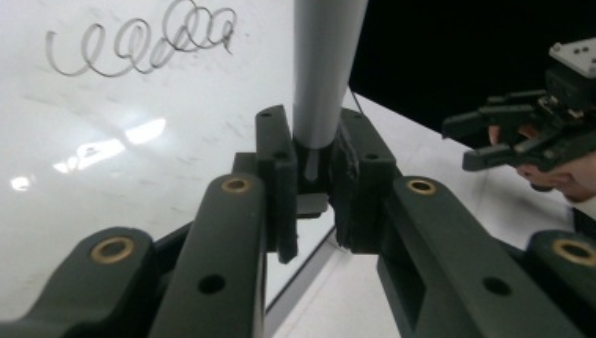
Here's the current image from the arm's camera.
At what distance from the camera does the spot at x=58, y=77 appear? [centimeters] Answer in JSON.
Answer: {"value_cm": 15.3}
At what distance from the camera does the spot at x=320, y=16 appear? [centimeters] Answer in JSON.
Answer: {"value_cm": 6.1}
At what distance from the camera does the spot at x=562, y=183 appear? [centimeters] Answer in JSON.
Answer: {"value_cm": 38.1}
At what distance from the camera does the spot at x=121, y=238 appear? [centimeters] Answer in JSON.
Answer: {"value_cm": 6.2}
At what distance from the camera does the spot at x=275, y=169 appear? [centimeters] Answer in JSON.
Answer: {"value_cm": 8.3}
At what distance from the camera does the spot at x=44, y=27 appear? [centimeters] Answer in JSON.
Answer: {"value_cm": 15.4}
